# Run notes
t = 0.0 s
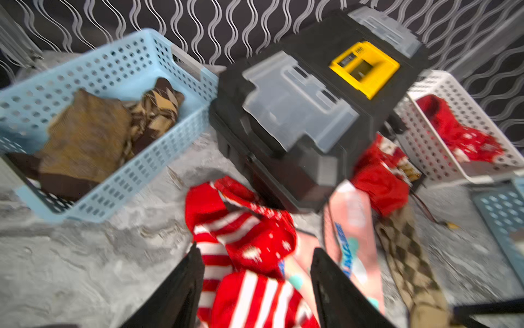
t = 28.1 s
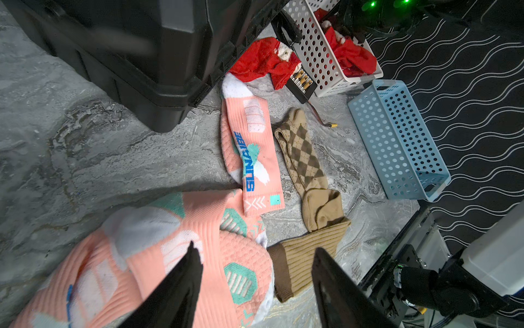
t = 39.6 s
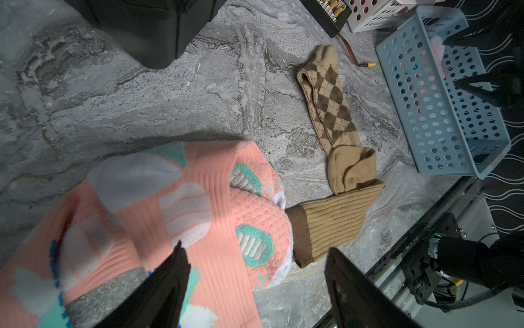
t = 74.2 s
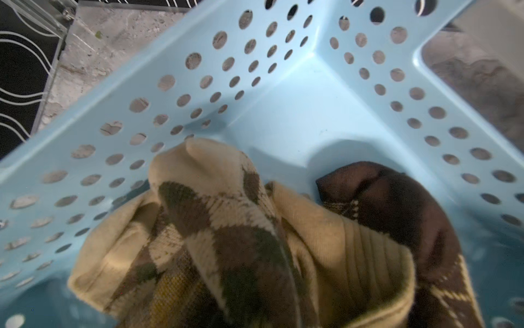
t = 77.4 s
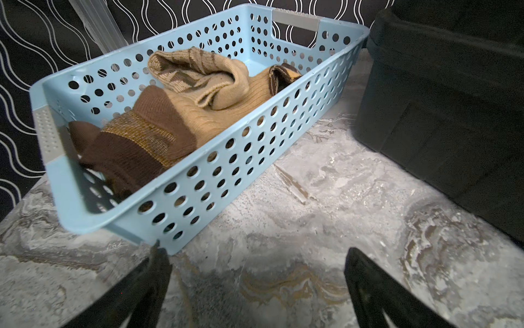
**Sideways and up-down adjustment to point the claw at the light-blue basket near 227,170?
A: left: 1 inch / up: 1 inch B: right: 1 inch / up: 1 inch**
A: left: 1 inch / up: 1 inch

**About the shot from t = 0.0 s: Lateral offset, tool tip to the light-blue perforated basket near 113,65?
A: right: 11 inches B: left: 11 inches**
B: left: 11 inches

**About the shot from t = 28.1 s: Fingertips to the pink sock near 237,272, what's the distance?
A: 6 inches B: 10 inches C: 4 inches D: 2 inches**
A: 6 inches

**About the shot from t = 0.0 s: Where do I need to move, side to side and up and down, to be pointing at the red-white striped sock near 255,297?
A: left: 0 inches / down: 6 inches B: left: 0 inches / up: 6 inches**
A: left: 0 inches / down: 6 inches

